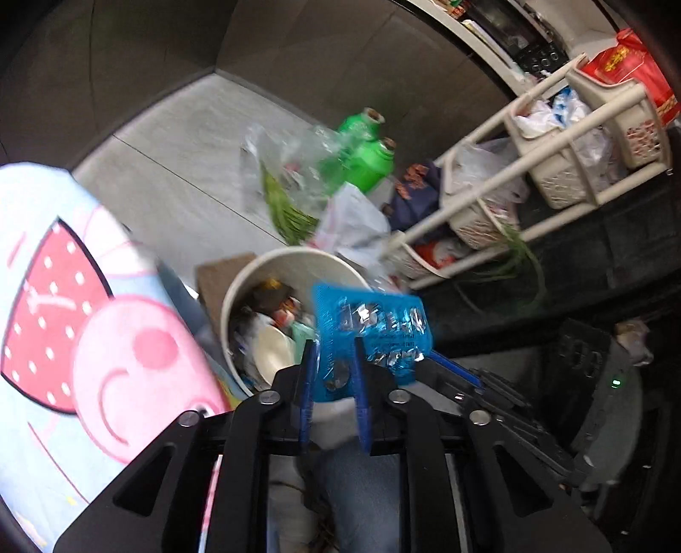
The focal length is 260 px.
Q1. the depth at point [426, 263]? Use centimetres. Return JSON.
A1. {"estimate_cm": 81.4}

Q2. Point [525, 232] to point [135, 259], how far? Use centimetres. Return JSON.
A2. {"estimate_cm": 79.5}

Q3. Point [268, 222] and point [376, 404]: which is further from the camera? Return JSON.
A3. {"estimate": "point [268, 222]"}

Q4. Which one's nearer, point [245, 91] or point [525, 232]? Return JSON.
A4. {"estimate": "point [525, 232]"}

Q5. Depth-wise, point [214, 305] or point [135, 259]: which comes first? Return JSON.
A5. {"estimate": "point [135, 259]"}

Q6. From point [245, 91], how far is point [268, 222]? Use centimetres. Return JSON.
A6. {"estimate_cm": 77.0}

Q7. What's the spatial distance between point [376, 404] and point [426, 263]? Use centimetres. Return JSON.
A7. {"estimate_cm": 79.8}

